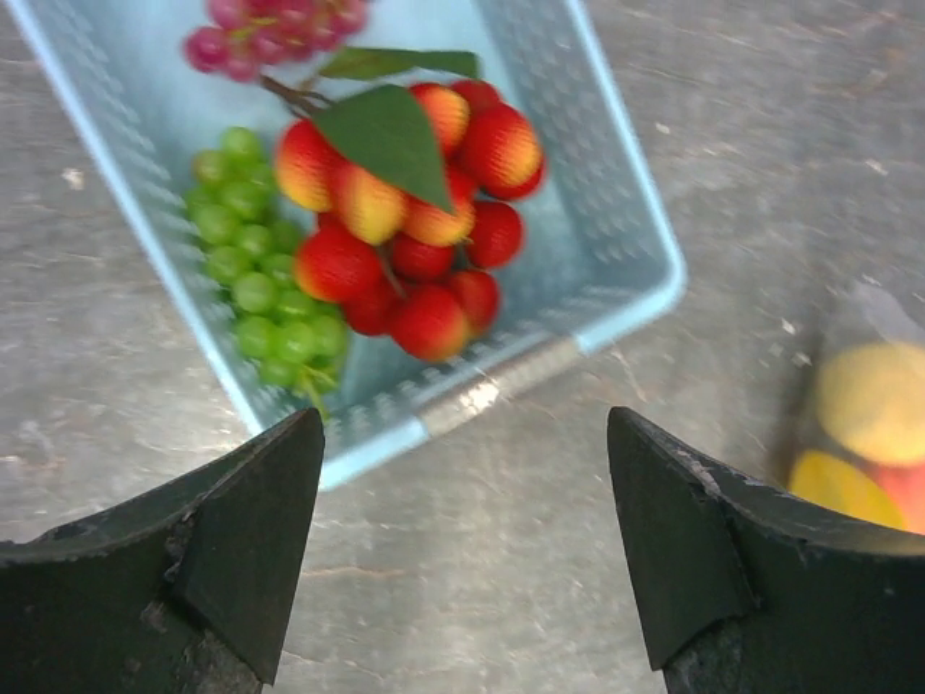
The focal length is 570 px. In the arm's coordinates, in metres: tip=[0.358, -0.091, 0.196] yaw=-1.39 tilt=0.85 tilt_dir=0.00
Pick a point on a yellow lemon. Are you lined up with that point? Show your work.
Yellow lemon: pixel (872, 386)
Going straight down, the gripper lands at: (403, 367)
Gap right in the picture ~ 0.283 m
Gap up in the picture ~ -0.015 m
Picture right, in the arm's axes = (cos(yaw), sin(yaw)) = (cos(-1.39), sin(-1.39)) = (0.180, -0.984)
Picture up, in the arm's axes = (-sin(yaw), cos(yaw)) = (0.984, 0.180)
Move = gap right * picture right + gap up * picture up = 0.283 * (0.180, -0.984) + (-0.015) * (0.984, 0.180) = (0.036, -0.281) m
New position = tip + move = (0.358, -0.091) + (0.036, -0.281) = (0.394, -0.372) m
Distance to move = sqrt(0.036**2 + (-0.281)**2) = 0.283 m
Lined up (within 0.02 m)? 0.283 >= 0.02, so no
